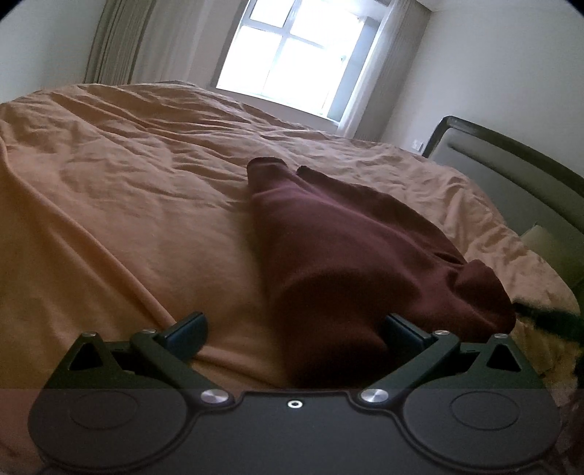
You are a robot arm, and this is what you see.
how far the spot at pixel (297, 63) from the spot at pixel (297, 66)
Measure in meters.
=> 0.045 m
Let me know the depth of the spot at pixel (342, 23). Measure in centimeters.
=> 250.4 cm
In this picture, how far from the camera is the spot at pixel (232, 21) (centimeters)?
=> 186.4 cm
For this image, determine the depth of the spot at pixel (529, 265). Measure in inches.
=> 18.2 in
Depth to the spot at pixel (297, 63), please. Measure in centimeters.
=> 278.3 cm
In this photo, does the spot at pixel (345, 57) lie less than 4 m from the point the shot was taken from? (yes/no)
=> yes
